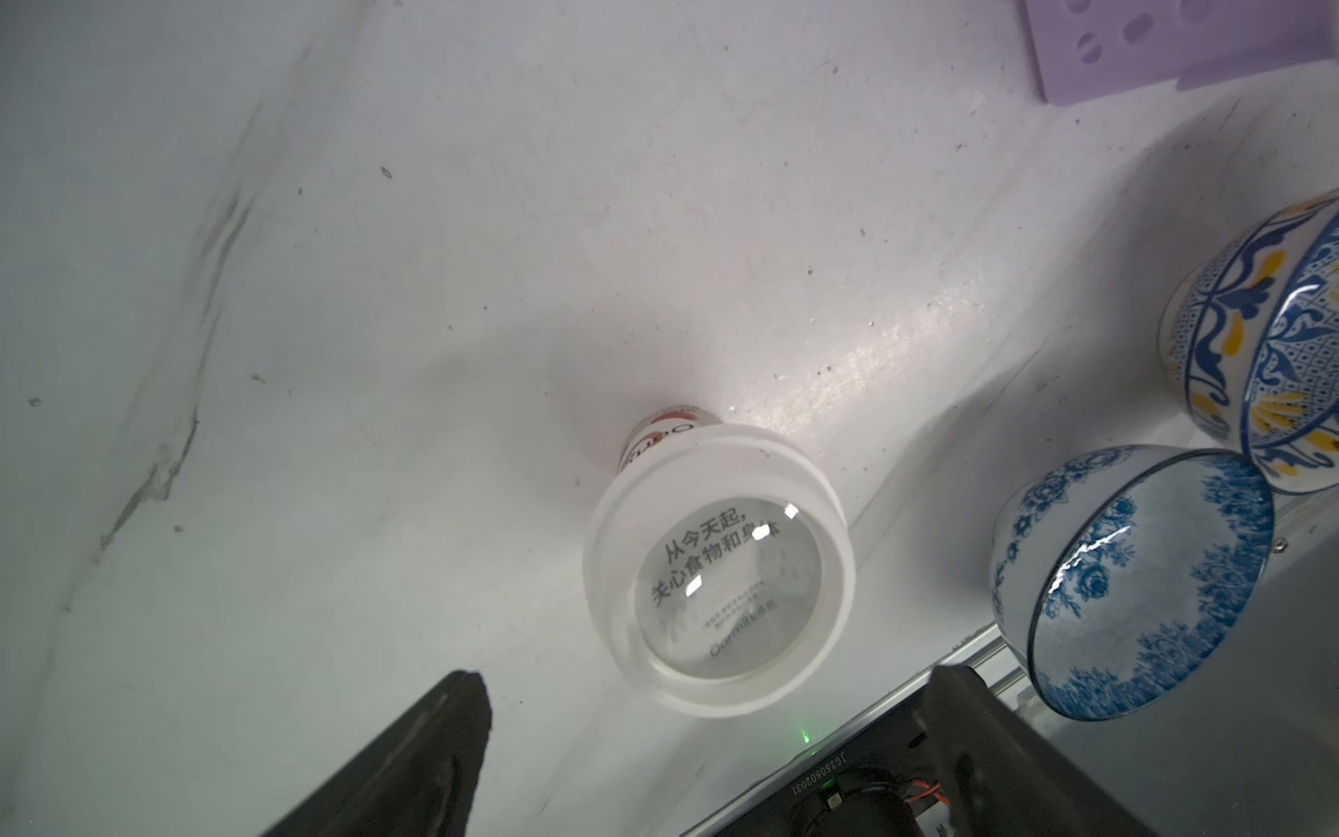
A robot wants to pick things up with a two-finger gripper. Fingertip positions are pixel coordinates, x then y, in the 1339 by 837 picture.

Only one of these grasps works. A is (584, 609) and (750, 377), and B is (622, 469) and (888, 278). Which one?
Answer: A

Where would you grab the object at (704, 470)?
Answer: [[563, 603], [831, 448]]

